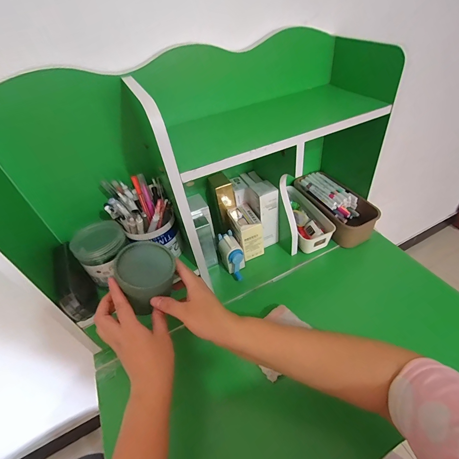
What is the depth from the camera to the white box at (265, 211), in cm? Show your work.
Edges: (253, 183), (277, 242)
True span across the view ≈ 15.3 cm
Apparent span = √((277 − 253)² + (242 − 183)²) = 64 px
Focal length ≈ 270 px
Distance from the camera = focal length × true span / apparent span = 270 × 15.3 / 64 = 64.5 cm
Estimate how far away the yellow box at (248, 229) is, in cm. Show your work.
Edges: (237, 206), (258, 256)
True span across the view ≈ 13.1 cm
Apparent span = √((258 − 237)² + (256 − 206)²) = 54 px
Distance from the camera = focal length × true span / apparent span = 270 × 13.1 / 54 = 65.5 cm
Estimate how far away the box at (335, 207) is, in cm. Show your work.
Edges: (315, 171), (366, 241)
True span across the view ≈ 23.0 cm
Apparent span = √((366 − 315)² + (241 − 171)²) = 87 px
Distance from the camera = focal length × true span / apparent span = 270 × 23.0 / 87 = 71.4 cm
